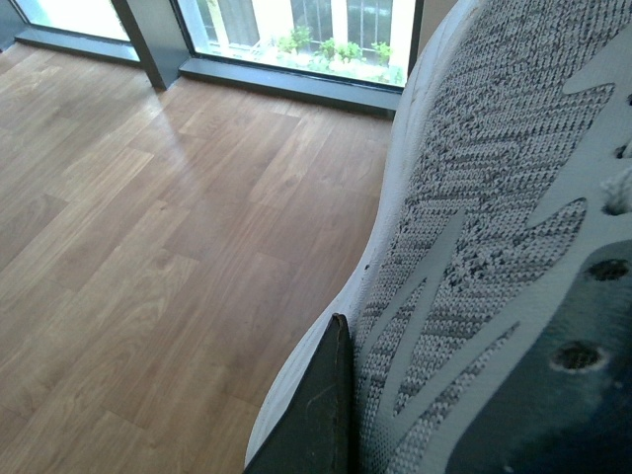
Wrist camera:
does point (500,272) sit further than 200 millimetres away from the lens No.
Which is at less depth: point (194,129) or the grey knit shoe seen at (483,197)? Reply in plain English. Checking point (194,129) against the grey knit shoe seen at (483,197), the one with less depth is the grey knit shoe seen at (483,197).
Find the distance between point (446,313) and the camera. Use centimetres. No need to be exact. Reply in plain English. Looking through the camera, point (446,313) is about 7 centimetres away.
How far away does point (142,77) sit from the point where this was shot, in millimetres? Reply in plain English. Point (142,77) lies at roughly 1303 millimetres from the camera.
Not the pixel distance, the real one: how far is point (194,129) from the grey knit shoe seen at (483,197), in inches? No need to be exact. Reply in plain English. Measured in 3D, the distance from point (194,129) to the grey knit shoe seen at (483,197) is 44 inches.
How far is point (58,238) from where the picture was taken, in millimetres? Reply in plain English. Point (58,238) appears at a camera distance of 913 millimetres.
